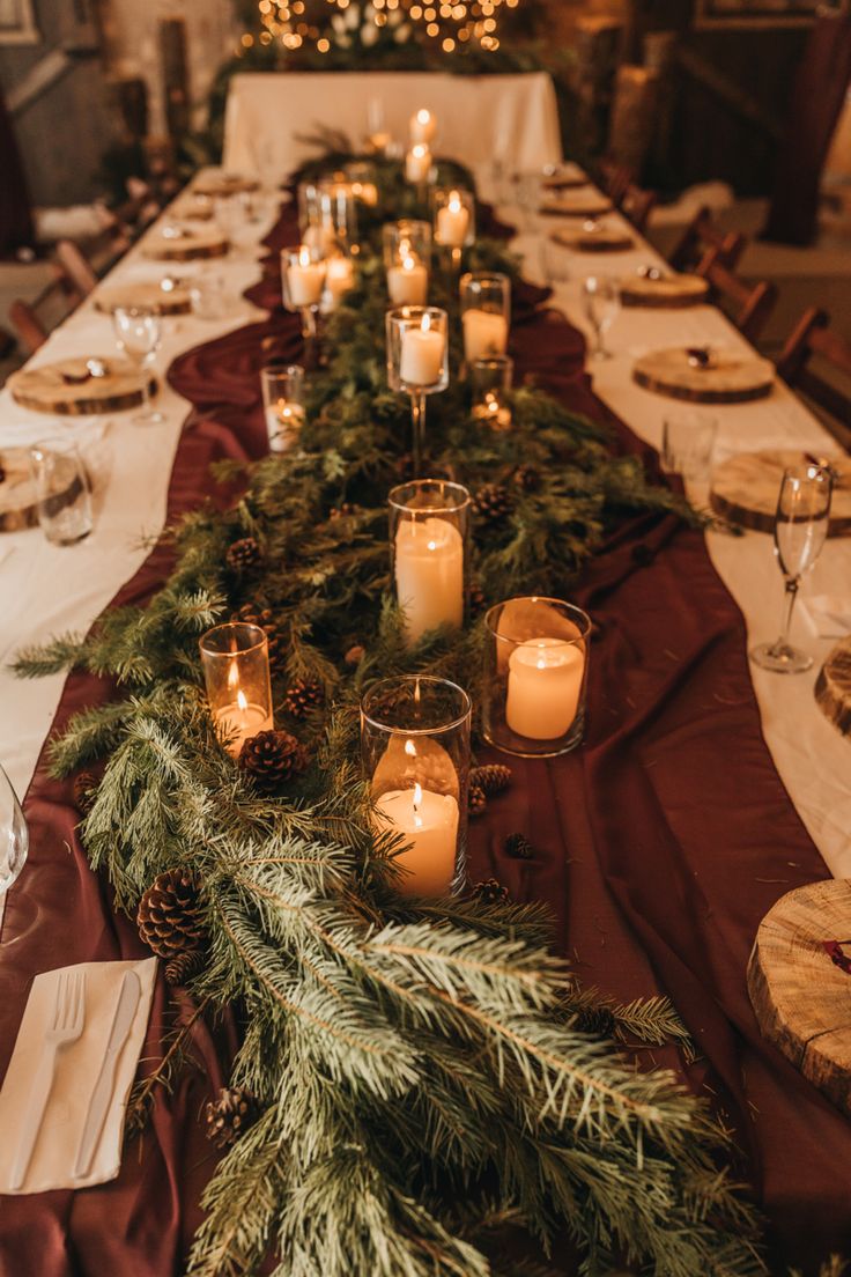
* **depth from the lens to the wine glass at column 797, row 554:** 1.74 m
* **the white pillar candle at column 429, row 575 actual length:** 0.11 m
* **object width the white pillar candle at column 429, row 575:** 0.07 m
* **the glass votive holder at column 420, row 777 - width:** 0.08 m
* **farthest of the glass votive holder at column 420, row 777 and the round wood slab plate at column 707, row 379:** the round wood slab plate
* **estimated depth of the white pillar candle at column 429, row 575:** 1.67 m
